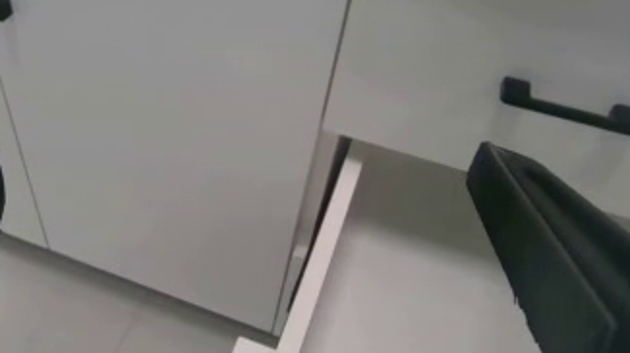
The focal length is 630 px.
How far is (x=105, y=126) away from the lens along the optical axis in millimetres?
718

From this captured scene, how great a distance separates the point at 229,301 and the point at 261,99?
39.9cm

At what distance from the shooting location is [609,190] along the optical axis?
0.61m

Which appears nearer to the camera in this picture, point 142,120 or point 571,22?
point 571,22

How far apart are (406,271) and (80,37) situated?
0.44 metres

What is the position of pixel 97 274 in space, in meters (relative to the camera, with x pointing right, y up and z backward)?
(-0.378, -0.168, -1.063)

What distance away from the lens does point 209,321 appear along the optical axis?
1.05 metres

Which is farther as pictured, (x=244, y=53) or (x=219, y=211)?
(x=219, y=211)

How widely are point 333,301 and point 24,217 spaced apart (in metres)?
0.51

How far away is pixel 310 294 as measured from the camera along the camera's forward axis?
0.56 meters

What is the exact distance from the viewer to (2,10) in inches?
23.87

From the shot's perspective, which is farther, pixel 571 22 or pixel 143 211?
pixel 143 211

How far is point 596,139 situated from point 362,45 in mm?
206

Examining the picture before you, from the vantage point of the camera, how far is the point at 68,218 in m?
0.89

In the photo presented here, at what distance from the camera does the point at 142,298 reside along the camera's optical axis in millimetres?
1051

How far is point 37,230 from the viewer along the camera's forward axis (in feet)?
3.08

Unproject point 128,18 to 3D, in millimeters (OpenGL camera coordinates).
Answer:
(-179, 153, -595)

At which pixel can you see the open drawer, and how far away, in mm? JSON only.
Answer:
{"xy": [426, 305], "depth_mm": 734}
